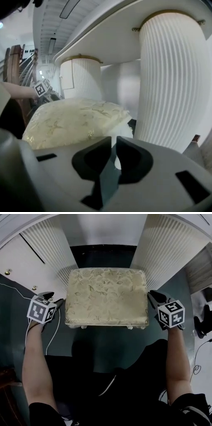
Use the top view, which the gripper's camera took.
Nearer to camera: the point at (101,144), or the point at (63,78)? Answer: The point at (101,144)
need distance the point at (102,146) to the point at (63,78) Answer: Roughly 606 millimetres
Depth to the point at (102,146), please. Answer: Roughly 80 millimetres
